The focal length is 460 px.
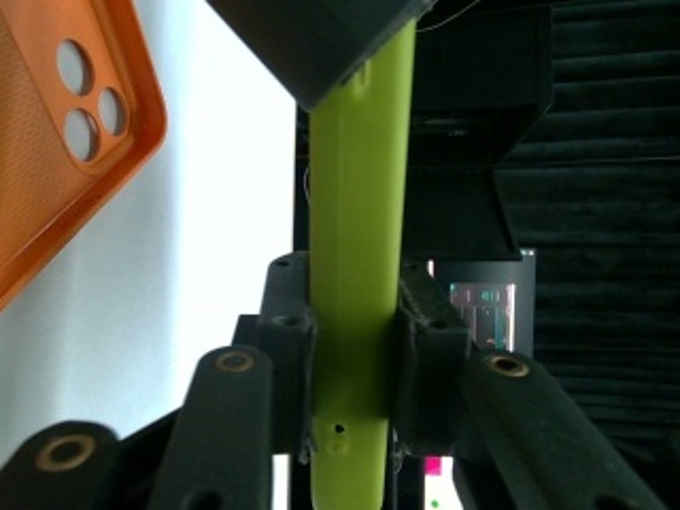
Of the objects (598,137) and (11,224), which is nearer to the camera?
(11,224)

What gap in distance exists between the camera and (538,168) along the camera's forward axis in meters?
1.743

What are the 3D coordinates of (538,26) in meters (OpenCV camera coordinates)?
(0.511, -0.592, 1.242)

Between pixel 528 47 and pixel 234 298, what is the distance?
1236 mm

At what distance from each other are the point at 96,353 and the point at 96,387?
1.2 cm

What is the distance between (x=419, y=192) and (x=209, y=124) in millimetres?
1320

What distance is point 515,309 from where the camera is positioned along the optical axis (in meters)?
1.518

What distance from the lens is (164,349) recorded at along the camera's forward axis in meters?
0.199

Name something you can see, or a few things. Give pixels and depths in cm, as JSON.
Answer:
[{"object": "green case", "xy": [358, 245], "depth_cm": 7.6}]

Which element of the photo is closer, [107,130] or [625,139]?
[107,130]

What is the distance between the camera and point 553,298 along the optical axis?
5.743 ft

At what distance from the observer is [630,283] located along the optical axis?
174.6 cm

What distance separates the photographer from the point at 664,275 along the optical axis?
1743mm

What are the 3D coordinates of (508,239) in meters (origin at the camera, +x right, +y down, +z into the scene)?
(0.499, -0.047, 1.427)

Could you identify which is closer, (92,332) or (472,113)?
(92,332)

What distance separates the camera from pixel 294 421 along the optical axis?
0.076 metres

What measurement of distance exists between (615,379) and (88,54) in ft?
6.575

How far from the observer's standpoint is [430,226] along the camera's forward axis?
4.814ft
